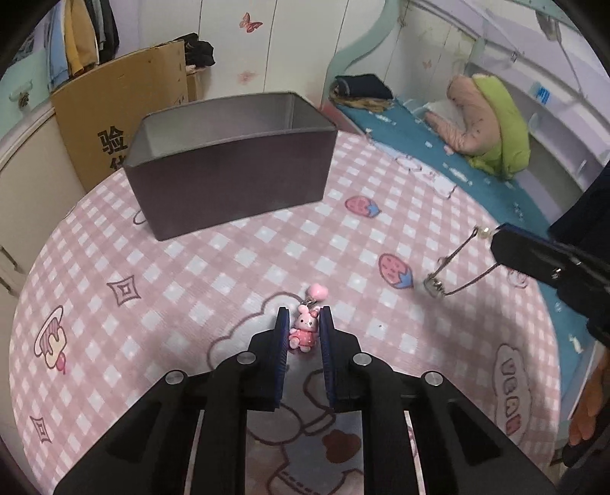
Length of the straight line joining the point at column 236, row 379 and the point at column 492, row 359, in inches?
7.4 inches.
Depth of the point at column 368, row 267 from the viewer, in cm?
16.5 centimetres.
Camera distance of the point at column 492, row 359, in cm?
13.0 centimetres.
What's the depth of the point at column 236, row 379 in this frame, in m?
0.067 metres.
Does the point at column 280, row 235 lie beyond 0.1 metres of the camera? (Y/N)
Y.
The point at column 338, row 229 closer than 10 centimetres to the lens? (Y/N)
N.
